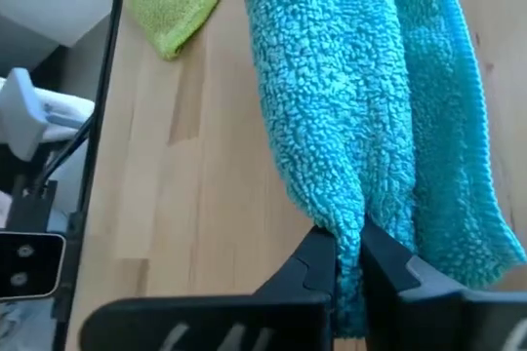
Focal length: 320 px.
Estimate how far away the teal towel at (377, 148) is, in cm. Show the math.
Actual size ≈ 6.5 cm
Endpoints: (280, 174), (486, 121)
Size in the image = √((486 − 280)² + (174 − 121)²) = 213 px
Distance from the camera = focal length × actual size ÷ size in the image = 320 × 6.5 ÷ 213 = 9.8 cm
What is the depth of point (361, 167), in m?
0.102
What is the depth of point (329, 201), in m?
0.093
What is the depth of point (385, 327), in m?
0.065
